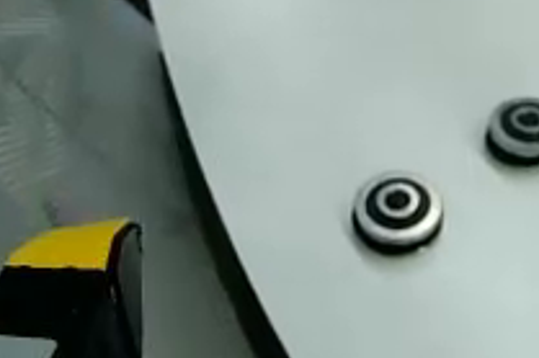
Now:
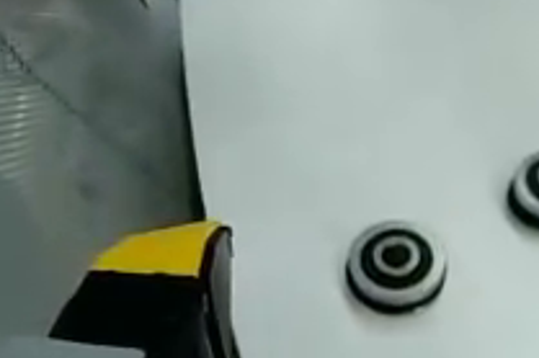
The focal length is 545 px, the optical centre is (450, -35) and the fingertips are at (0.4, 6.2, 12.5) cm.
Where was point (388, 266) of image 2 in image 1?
[391, 210]
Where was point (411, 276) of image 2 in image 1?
[412, 218]
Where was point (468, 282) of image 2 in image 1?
[460, 219]
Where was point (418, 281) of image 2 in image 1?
[418, 222]
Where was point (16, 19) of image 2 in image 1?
[6, 33]
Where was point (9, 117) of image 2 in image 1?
[9, 126]
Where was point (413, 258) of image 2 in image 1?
[413, 202]
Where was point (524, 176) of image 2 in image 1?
[499, 121]
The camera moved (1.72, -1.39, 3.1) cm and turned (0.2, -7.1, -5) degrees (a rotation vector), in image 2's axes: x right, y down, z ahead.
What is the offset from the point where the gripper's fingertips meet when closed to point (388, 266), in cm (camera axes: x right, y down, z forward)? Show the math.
Match in image 1: (391, 210)
Lens distortion: too large to triangulate
Estimated depth: about 20.1 cm
Right of the camera: about -2.6 cm
Down from the camera: about 12.5 cm
From the fingertips = (right, down, depth) - fingertips = (-2.6, 12.5, 20.1) - (0.4, 6.2, 12.5) = (-3.0, 6.3, 7.6) cm
Is that point where the fingertips would close? no
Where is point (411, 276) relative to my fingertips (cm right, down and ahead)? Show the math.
Match in image 1: (412, 218)
Lens distortion: too large to triangulate
Estimated depth: about 19.9 cm
Right of the camera: about -1.6 cm
Down from the camera: about 12.9 cm
From the fingertips = (right, down, depth) - fingertips = (-1.6, 12.9, 19.9) - (0.4, 6.2, 12.5) = (-2.0, 6.7, 7.4) cm
Is that point where the fingertips would close? no
